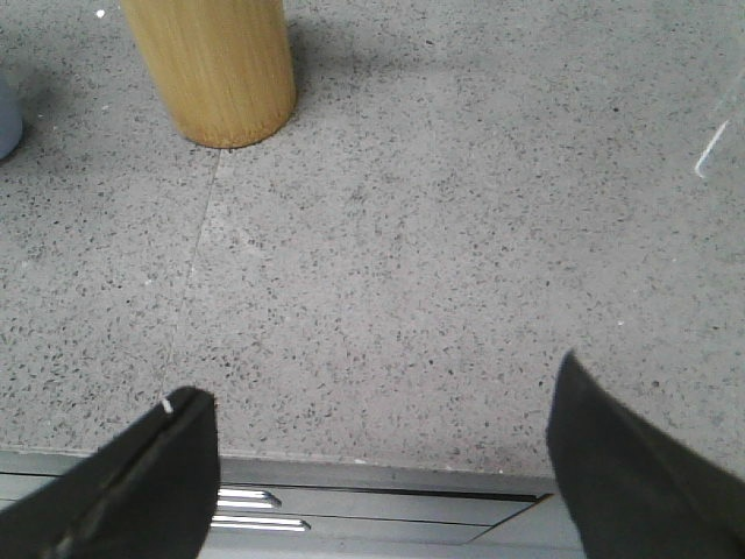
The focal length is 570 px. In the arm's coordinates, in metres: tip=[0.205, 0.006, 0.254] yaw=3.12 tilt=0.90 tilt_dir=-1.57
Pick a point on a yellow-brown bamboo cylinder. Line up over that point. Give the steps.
Yellow-brown bamboo cylinder: pixel (215, 55)
Where the gripper would land: (398, 521)
Error right in the picture ≈ -0.080 m
Error up in the picture ≈ 0.204 m
Picture right, in the arm's axes = (cos(yaw), sin(yaw)) = (cos(3.12), sin(3.12)) = (-1.000, 0.022)
Picture up, in the arm's axes = (-sin(yaw), cos(yaw)) = (-0.022, -1.000)
Move = error right × picture right + error up × picture up = -0.080 × (-1.000, 0.022) + 0.204 × (-0.022, -1.000) = (0.076, -0.206) m
New position = tip + move = (0.205, 0.006) + (0.076, -0.206) = (0.281, -0.200) m
Length of the move = √(0.076² + (-0.206)²) = 0.220 m
Lined up before moving (within 0.02 m)? 0.220 ≥ 0.02, so no
